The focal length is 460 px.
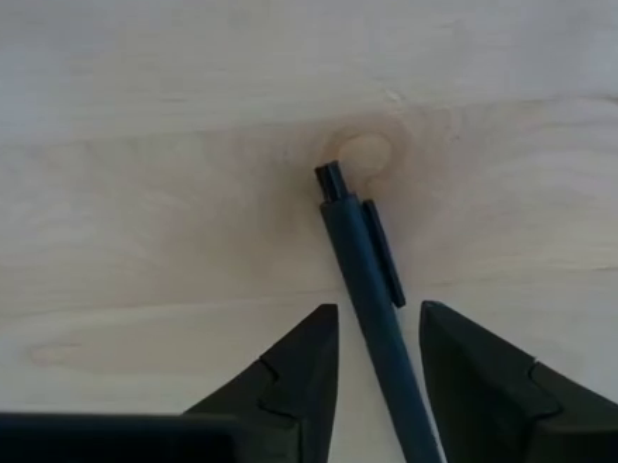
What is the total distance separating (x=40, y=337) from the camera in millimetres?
130

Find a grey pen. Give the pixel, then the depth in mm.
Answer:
(370, 301), 120 mm

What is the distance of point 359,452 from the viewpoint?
13.5cm

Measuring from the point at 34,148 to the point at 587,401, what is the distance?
133 millimetres

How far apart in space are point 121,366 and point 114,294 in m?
0.022

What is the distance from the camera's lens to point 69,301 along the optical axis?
0.421ft

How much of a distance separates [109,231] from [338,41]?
0.079 metres

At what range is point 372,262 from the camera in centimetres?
11.8

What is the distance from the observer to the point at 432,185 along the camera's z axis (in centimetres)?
12.1

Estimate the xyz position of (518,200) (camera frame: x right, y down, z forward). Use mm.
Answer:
(57, -8, 121)

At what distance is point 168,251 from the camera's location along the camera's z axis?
125mm

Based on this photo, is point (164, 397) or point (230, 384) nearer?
point (230, 384)

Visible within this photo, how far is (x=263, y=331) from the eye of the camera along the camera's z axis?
0.129 metres

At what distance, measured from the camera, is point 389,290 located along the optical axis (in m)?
0.122

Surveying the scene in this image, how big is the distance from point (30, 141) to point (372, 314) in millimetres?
101

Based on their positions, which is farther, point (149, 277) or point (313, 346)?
point (149, 277)

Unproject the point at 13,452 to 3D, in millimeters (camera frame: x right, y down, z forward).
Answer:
(-24, 18, 37)
